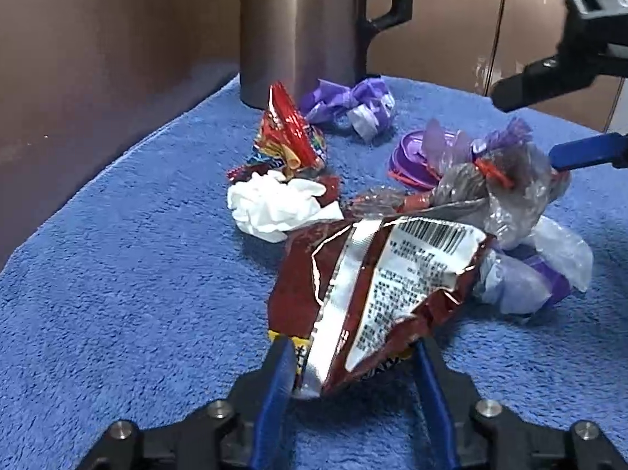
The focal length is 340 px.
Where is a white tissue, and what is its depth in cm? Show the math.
Location: (271, 206)
Endpoints: (234, 220), (324, 185)
Size in pixels = sqrt((324 - 234)^2 + (220 - 185)^2) = 97 px
True size: about 5.6 cm
Depth = focal length * true size / size in pixels = 340 * 5.6 / 97 = 19.6 cm
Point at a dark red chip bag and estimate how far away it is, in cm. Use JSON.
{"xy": [377, 286], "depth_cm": 13.3}
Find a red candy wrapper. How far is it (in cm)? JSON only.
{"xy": [288, 136], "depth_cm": 20.5}
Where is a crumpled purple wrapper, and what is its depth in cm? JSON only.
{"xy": [354, 106], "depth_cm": 28.1}
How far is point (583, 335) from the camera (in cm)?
16.0
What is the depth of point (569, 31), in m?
0.09
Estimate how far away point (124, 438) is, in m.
0.06
